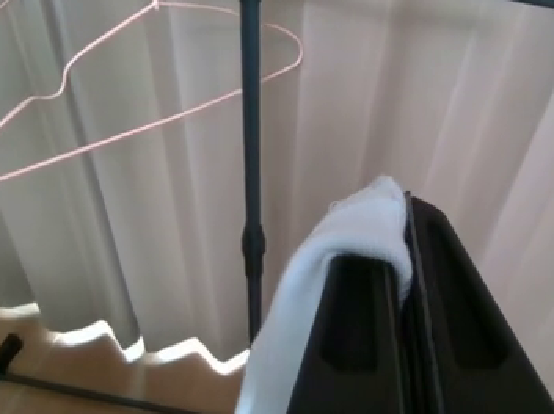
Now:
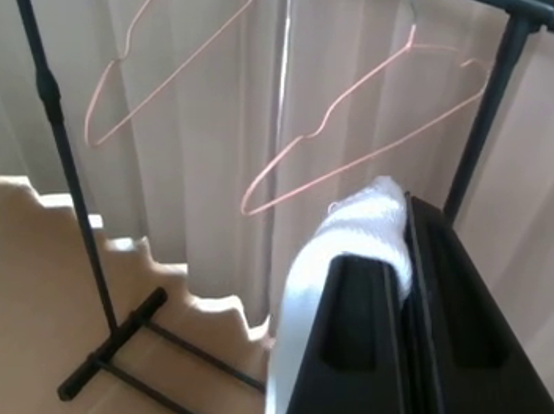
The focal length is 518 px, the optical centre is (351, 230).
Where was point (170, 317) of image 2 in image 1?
[29, 363]
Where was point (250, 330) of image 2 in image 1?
[125, 351]
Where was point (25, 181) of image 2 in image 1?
out of view
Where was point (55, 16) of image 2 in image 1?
out of view
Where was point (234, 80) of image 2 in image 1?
[23, 88]
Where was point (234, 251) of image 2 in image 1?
[83, 275]
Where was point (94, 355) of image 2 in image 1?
out of view
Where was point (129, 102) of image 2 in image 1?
out of view
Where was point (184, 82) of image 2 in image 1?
out of view
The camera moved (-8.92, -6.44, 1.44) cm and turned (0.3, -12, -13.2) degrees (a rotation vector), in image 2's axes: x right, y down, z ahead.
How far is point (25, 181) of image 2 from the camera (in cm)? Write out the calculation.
Match in image 1: out of view, so can't triangulate
Estimated depth ≈ 186.3 cm
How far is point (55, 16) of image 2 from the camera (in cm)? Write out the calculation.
Match in image 1: out of view, so can't triangulate
Estimated depth ≈ 115.2 cm
